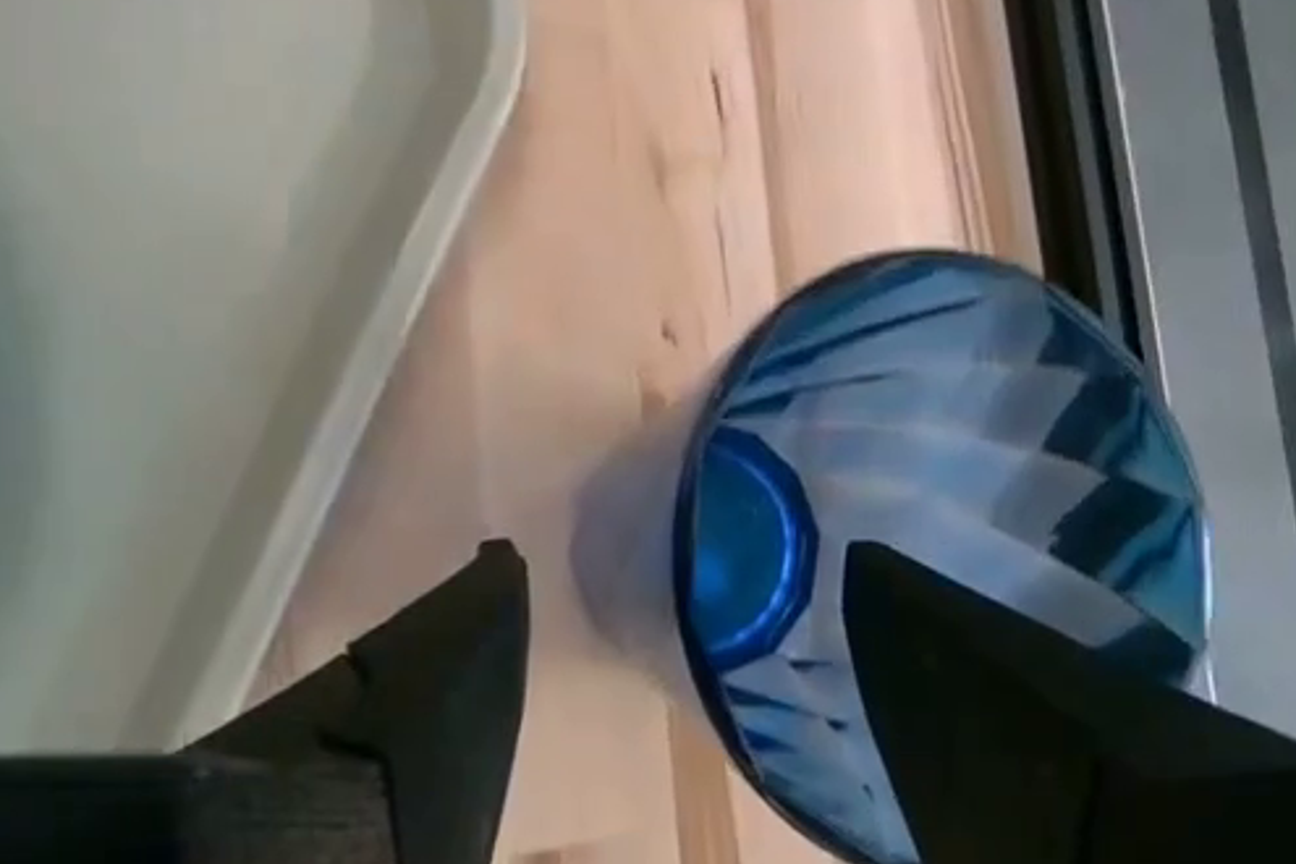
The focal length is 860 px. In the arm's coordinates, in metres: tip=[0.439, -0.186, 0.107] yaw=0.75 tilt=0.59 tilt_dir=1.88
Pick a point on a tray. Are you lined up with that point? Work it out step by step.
Tray: at (430, 247)
Going straight down, the gripper lands at: (549, 580)
Gap right in the image ≈ -0.032 m
Gap up in the image ≈ 0.072 m
Image right, in the arm's axes = (cos(yaw), sin(yaw)) = (cos(0.75), sin(0.75)) = (0.732, 0.682)
Image up, in the arm's axes = (-sin(yaw), cos(yaw)) = (-0.682, 0.732)
Move = gap right × image right + gap up × image up = -0.032 × (0.732, 0.682) + 0.072 × (-0.682, 0.732) = (-0.073, 0.031) m
Goal = tip + move = (0.439, -0.186) + (-0.073, 0.031) = (0.366, -0.155) m
Length of the move = √((-0.073)² + 0.031²) = 0.079 m
Lined up (within 0.02 m)? 0.079 ≥ 0.02, so no
